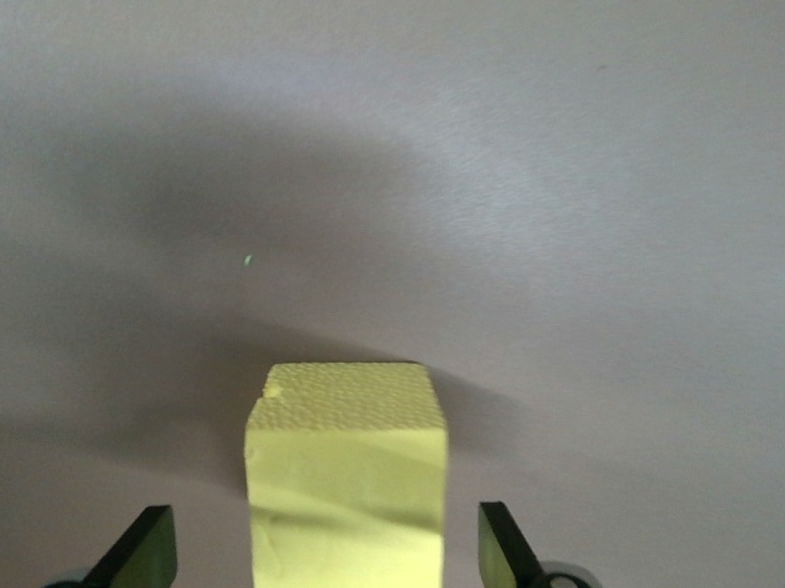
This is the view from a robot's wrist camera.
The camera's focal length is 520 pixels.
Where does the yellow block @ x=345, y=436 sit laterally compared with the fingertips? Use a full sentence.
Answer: For the fingers to line up with the yellow block @ x=345, y=436, the hand should shift 0.006 m right.
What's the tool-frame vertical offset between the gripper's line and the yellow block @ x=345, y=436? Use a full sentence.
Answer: In the end effector frame, the vertical misalignment between the approach axis and the yellow block @ x=345, y=436 is 0.030 m up.
